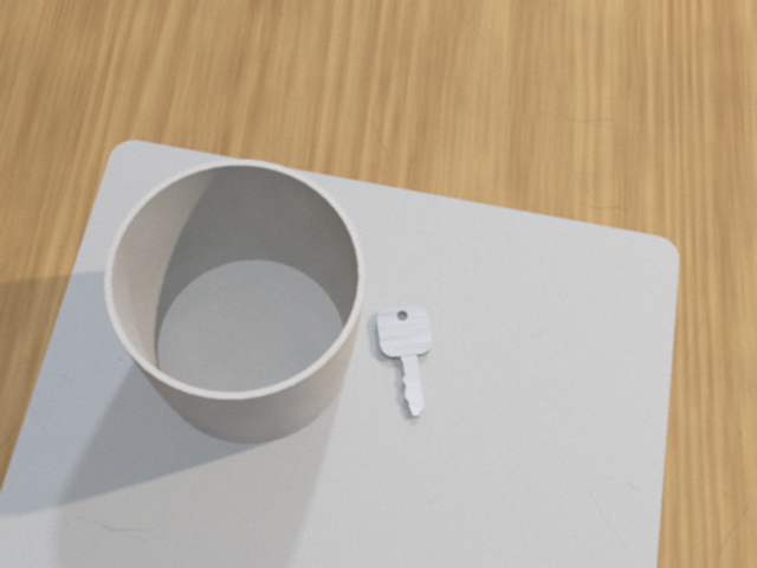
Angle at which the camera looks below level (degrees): 68
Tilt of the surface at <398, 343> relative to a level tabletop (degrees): 0
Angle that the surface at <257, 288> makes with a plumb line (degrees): 90
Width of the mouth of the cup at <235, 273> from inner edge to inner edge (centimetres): 7.3
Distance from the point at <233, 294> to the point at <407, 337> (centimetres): 6.6
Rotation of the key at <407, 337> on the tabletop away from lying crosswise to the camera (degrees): 83
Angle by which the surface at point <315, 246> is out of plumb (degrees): 3
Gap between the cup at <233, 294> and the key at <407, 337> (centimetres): 1.0
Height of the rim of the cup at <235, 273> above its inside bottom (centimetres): 6.8
